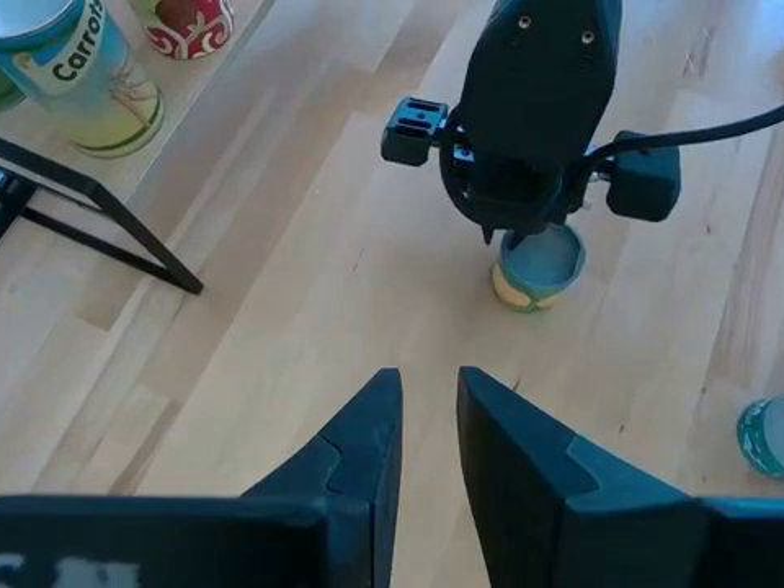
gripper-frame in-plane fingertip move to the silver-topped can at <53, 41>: left 6.7 inches, up 3.4 inches
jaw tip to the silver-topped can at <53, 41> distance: 10.6 inches
